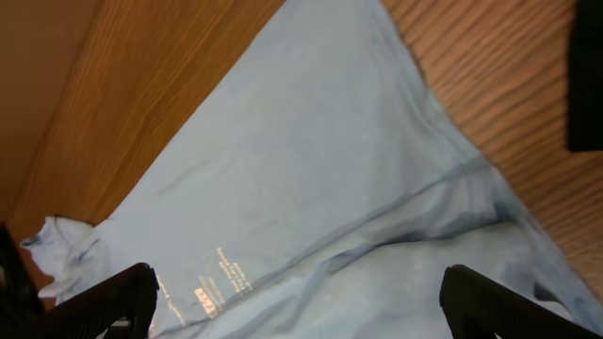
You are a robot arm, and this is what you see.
**Where does the cloth near (318, 170) sit, left or right, with respect to the gripper?**
Right

**How much farther forward along the gripper's pointing direction is the cloth near (318, 170) than the fingertips?**
~6.7 in

